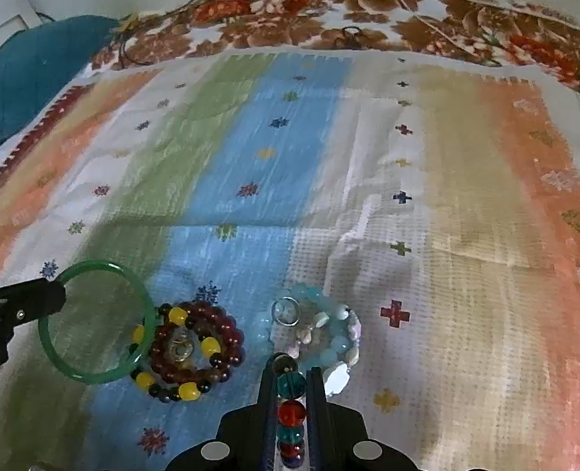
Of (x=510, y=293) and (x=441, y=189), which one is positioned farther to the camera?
(x=441, y=189)

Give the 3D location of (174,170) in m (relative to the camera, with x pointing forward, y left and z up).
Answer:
(0.380, 0.125, 0.074)

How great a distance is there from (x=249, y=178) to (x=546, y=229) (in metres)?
0.285

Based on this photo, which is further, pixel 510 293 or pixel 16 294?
pixel 510 293

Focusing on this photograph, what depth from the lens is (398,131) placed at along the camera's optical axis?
1.230 feet

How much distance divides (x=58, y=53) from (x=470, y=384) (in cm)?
96.9

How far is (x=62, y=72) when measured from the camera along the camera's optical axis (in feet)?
2.163

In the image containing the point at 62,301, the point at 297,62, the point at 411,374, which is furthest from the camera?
the point at 297,62

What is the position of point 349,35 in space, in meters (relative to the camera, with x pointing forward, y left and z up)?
(0.586, -0.104, 0.371)

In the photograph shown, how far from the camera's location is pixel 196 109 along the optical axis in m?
0.461

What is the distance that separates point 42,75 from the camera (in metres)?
0.621

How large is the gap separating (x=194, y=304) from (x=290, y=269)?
76 millimetres

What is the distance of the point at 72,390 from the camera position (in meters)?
0.221

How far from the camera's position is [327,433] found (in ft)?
0.250

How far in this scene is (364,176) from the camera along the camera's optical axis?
32.8 cm

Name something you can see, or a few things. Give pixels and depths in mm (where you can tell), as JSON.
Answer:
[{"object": "striped cloth", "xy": [474, 205], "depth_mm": 292}, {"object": "pale blue bead bracelet", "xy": [315, 329]}, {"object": "multicoloured bead bracelet", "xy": [291, 412]}]

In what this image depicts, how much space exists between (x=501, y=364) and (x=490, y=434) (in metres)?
0.048

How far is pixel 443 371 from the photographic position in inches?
7.97
